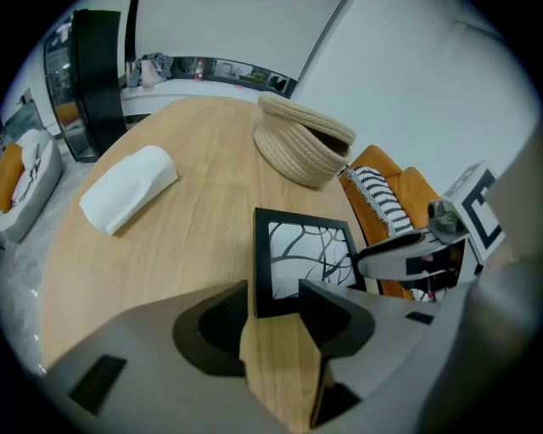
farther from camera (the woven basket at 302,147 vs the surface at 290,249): woven basket at 302,147
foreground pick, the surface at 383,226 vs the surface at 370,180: surface at 383,226
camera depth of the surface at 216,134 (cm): 22.0
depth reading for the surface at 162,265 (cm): 9.3
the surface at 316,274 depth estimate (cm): 13.3
